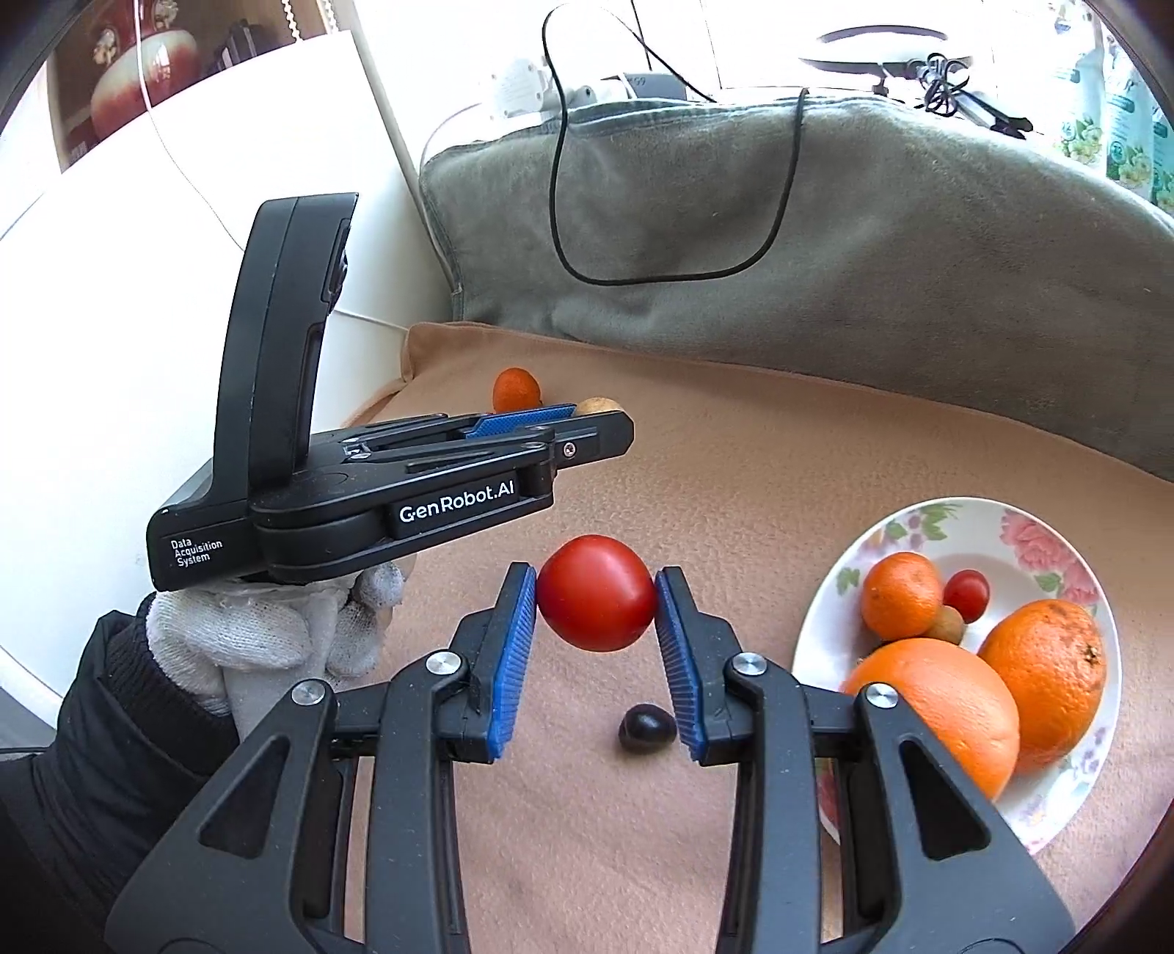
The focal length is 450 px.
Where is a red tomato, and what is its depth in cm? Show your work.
Location: (596, 594)
Edges: (555, 552), (639, 636)
Size in pixels = √((639 − 555)² + (636 − 552)²) = 119 px
Actual size ≈ 3.2 cm
Depth = focal length × actual size / size in pixels = 450 × 3.2 / 119 = 12.1 cm
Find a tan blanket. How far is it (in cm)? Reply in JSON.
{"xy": [748, 478], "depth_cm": 25.3}
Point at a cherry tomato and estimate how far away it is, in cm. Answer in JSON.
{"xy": [968, 591], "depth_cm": 14.5}
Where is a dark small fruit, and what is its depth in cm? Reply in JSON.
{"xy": [646, 730], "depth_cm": 15.7}
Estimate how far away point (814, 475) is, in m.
0.24
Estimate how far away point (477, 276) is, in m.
0.41
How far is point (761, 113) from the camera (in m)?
0.19
